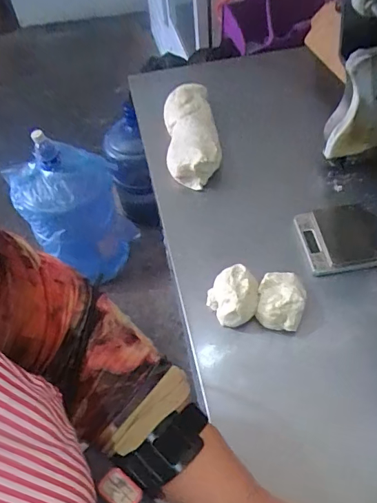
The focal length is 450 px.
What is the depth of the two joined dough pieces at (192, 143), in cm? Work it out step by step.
Opposite edges: (189, 83), (196, 190)
Actual size ≈ 17.8 cm
Size in the image = sqrt((196 - 189)^2 + (190 - 83)^2) = 107 px
Depth = focal length * actual size / size in the image = 450 * 17.8 / 107 = 74.9 cm
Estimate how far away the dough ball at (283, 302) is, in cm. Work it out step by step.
Opposite edges: (280, 272), (280, 331)
Actual size ≈ 7.4 cm
Size in the image = 331 - 272 = 59 px
Depth = focal length * actual size / size in the image = 450 * 7.4 / 59 = 56.4 cm
